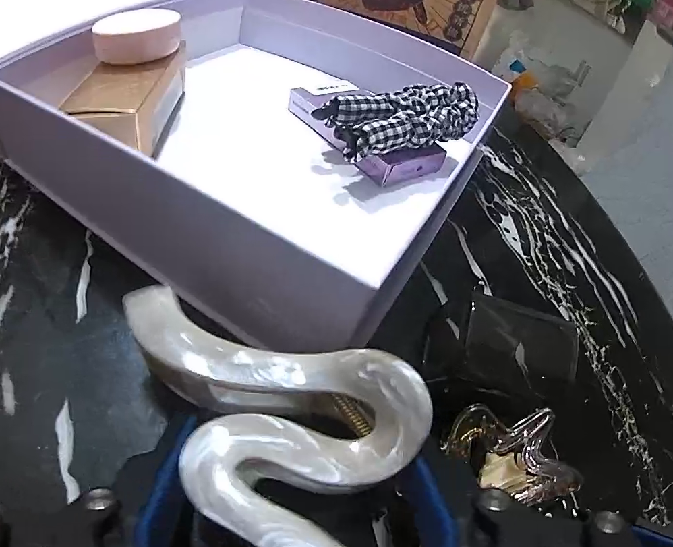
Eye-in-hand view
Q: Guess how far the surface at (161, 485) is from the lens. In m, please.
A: ~0.075 metres
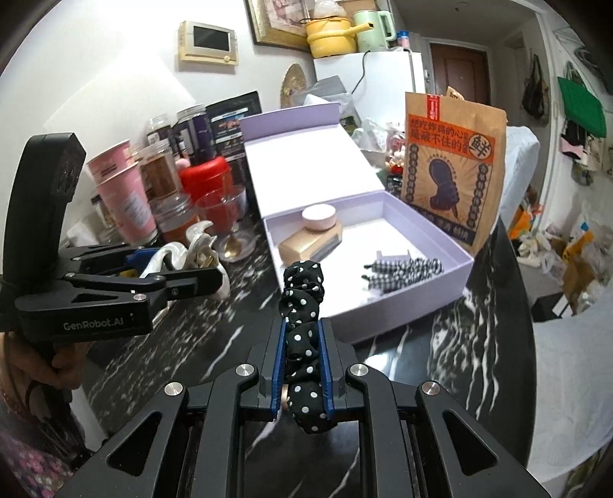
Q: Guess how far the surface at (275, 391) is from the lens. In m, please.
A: ~0.071 metres
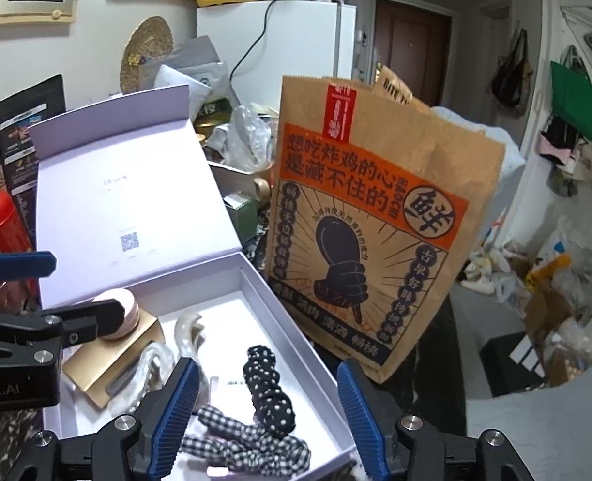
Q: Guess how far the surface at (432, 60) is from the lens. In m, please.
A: ~2.860 metres
